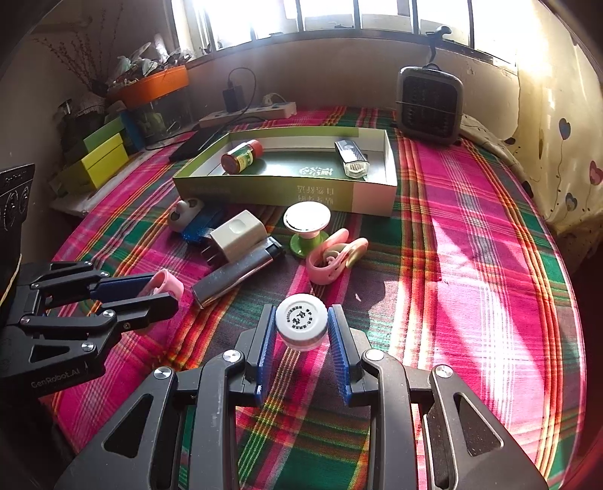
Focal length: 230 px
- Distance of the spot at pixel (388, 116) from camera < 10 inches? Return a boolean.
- false
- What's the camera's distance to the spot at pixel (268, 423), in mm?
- roughly 103 millimeters
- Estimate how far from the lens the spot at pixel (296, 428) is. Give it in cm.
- roughly 10.0 centimeters
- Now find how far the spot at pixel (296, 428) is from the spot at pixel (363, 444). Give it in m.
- roughly 0.038 meters
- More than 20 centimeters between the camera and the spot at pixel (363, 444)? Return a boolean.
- false
